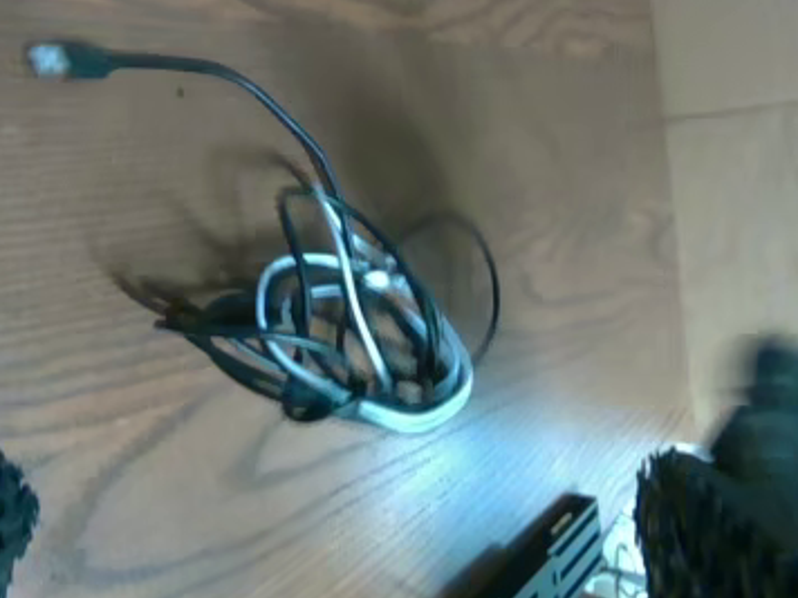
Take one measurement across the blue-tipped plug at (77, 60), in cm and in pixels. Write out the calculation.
True span ≈ 3.6 cm
Edges: (28, 60), (113, 60)
Apparent span = 113 - 28 = 85 px
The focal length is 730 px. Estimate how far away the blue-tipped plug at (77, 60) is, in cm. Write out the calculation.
Depth = focal length × true span / apparent span = 730 × 3.6 / 85 = 30.9 cm
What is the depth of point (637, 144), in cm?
80.6
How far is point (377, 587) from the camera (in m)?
0.428
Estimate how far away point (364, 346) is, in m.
0.412
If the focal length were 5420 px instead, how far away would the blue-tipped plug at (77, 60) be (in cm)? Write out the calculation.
Depth = focal length × true span / apparent span = 5420 × 3.6 / 85 = 229.6 cm
